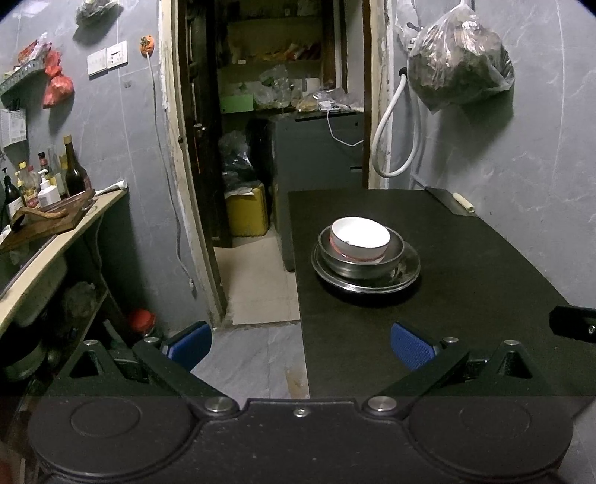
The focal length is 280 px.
Q1. Which would need the larger protective sleeve, the small white bowl located at (357, 237) or the yellow container located at (247, 210)?
A1. the yellow container

Q2. If a gripper is opened to exactly fit the yellow container located at (247, 210) and then used on the small white bowl located at (357, 237), would the opening be too narrow or too wide?
A2. too wide

